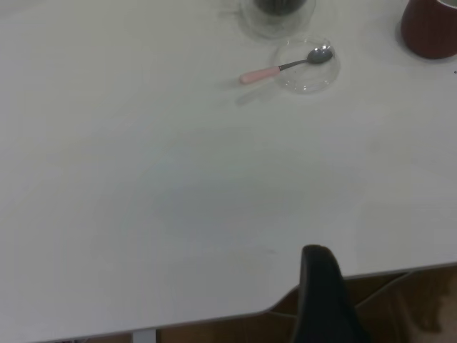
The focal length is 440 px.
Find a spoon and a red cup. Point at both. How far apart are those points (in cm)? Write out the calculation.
Spoon: pixel (321, 55), depth: about 58.5 cm
Red cup: pixel (429, 21), depth: about 52.8 cm
Offset in the image plane: about 11.9 cm
Depth offset = 58.5 - 52.8 = 5.7 cm
Straight-line distance = sqrt(offset in the image plane^2 + depth offset^2) = sqrt(11.9^2 + 5.7^2) = 13.2 cm
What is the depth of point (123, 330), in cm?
44.7
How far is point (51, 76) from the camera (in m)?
0.586
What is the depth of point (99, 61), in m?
0.595
